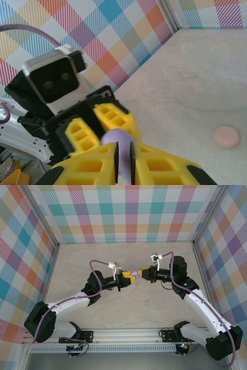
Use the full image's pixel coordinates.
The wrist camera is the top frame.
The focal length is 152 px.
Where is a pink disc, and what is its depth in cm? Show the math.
Location: (227, 137)
Edges: (227, 126), (227, 148)
Span in pixels = 148 − 126 = 22 px
Actual span ≈ 4.9 cm
Depth = focal length × actual span ÷ span in pixels = 152 × 4.9 ÷ 22 = 33.9 cm
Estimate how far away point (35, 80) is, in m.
0.136
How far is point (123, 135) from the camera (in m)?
0.108
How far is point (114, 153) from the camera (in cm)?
7.5
